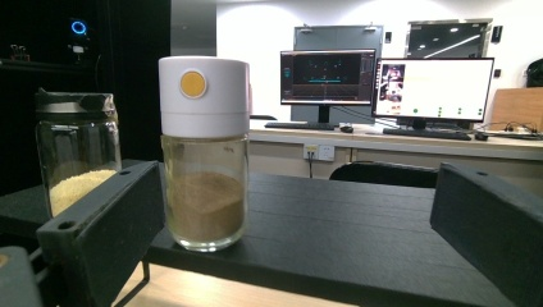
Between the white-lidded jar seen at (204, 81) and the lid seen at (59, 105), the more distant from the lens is the lid.
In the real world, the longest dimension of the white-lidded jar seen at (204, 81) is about 12.7 cm.
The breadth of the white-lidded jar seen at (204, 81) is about 5.2 cm.
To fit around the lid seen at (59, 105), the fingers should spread 1.9 cm.
